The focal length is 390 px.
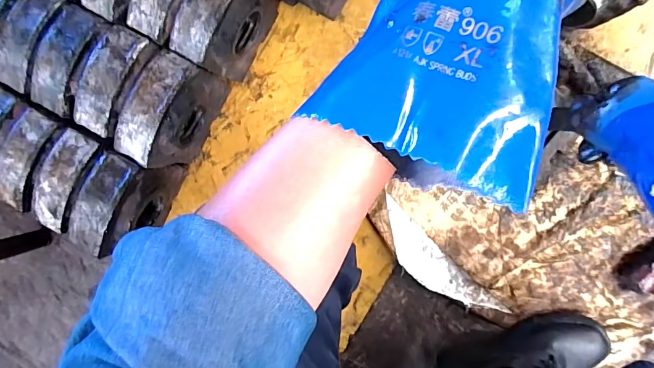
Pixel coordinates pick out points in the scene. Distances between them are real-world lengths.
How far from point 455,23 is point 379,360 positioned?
660mm

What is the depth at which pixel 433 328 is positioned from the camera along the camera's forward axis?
0.688 metres

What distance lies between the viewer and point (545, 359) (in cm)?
60.2

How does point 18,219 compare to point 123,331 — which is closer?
point 123,331

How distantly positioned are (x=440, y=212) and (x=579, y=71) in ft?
0.957

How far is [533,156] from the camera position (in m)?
0.167

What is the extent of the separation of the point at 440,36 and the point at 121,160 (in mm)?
506

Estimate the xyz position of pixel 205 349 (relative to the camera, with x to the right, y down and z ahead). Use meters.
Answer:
(-0.049, 0.066, 0.152)

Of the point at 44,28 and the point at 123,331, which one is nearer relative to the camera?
the point at 123,331

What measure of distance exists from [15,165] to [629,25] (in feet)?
3.125

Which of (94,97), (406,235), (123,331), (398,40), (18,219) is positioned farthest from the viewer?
(18,219)

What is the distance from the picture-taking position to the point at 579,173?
2.110ft

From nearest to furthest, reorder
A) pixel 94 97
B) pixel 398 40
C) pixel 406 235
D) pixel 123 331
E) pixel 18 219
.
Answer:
1. pixel 123 331
2. pixel 398 40
3. pixel 94 97
4. pixel 406 235
5. pixel 18 219

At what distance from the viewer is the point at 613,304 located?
0.652 metres

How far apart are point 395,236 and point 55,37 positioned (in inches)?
23.27

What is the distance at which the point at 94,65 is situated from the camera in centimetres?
51.4

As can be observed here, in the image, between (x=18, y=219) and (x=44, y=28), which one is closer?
(x=44, y=28)

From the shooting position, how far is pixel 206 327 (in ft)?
0.506

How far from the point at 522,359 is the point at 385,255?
0.802ft

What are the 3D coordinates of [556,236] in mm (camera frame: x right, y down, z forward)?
(363, 83, 643)

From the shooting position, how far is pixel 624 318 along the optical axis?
65.6 cm

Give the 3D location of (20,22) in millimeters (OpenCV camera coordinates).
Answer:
(-446, -235, 524)

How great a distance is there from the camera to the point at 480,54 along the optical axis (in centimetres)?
16.6
